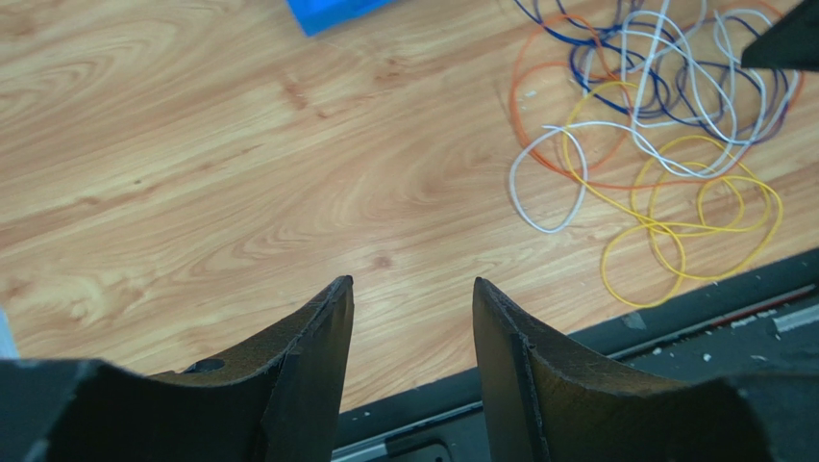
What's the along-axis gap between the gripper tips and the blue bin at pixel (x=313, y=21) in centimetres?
25.5 cm.
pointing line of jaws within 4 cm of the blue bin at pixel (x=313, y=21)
Nope.
